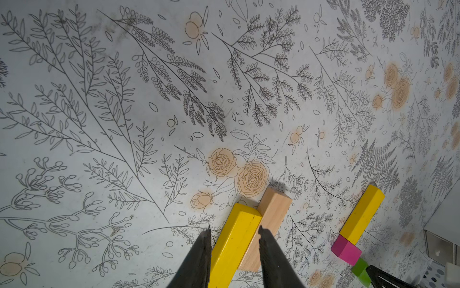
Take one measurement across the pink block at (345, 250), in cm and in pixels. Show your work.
Physical size ≈ 2.9 cm
Edges: (340, 258), (351, 243)
Size in pixels = √((351 − 340)² + (258 − 243)²) = 19 px
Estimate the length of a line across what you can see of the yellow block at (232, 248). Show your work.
Physical size ≈ 3.3 cm
Edges: (217, 241), (244, 254)
Size in pixels = √((244 − 217)² + (254 − 241)²) = 30 px
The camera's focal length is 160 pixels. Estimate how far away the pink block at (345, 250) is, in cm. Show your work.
Distance = focal length × physical size ÷ size in pixels = 160 × 2.9 ÷ 19 = 24.4 cm
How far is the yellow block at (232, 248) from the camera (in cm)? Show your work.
Distance = focal length × physical size ÷ size in pixels = 160 × 3.3 ÷ 30 = 17.6 cm
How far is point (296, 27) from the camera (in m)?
0.154
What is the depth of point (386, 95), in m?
0.232
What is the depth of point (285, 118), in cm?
17.3
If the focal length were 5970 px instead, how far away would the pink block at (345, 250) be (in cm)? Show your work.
Distance = focal length × physical size ÷ size in pixels = 5970 × 2.9 ÷ 19 = 911.2 cm
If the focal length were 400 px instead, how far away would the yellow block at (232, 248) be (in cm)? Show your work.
Distance = focal length × physical size ÷ size in pixels = 400 × 3.3 ÷ 30 = 44.0 cm
